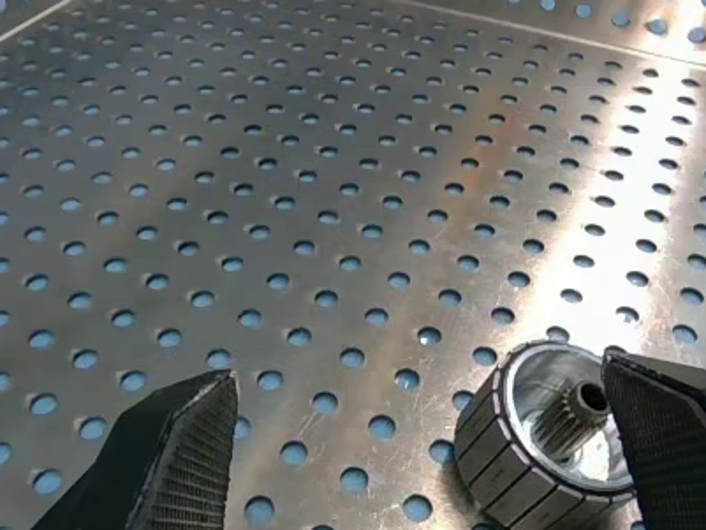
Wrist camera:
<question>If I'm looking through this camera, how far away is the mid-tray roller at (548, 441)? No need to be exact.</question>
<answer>approx. 0.15 m</answer>
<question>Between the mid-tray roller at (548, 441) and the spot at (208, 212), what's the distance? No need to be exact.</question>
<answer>approx. 0.14 m</answer>
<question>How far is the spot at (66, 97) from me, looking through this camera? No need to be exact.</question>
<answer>approx. 0.29 m</answer>
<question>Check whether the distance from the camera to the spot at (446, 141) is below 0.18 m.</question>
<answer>no</answer>
